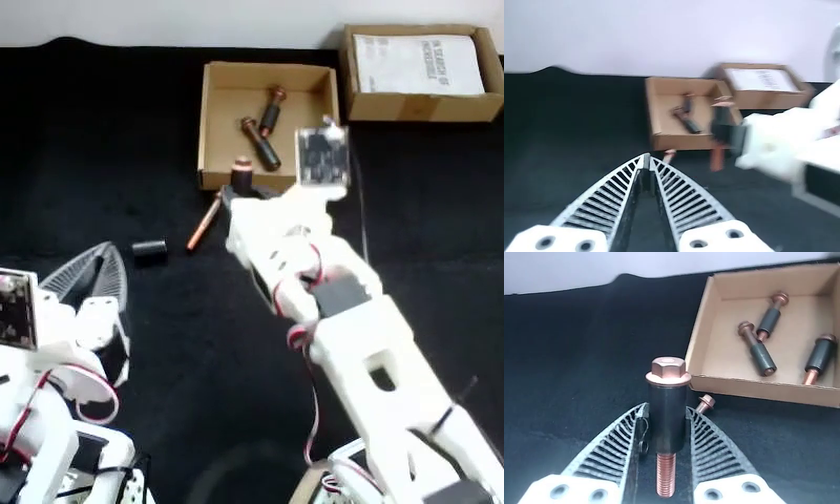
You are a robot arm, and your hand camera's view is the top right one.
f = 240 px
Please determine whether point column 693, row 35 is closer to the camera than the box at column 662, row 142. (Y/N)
N

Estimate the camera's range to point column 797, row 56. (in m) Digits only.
0.702

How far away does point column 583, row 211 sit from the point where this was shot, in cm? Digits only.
8.5

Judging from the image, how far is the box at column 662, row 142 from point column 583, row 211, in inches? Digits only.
13.8

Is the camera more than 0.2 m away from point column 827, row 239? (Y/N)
Y

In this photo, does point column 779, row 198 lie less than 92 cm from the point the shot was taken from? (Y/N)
Y

